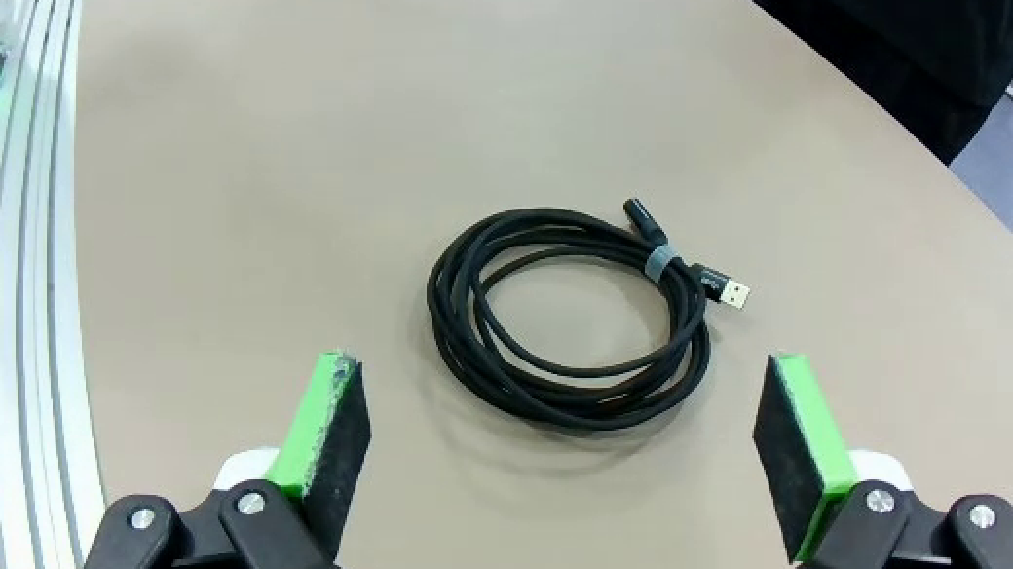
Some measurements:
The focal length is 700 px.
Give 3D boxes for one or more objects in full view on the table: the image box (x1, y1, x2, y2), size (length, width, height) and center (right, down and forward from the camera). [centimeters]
1. coiled black USB cable: [427, 199, 748, 431]; [13.6, 13.4, 2.6]; [3.5, 1.1, 33.9] cm

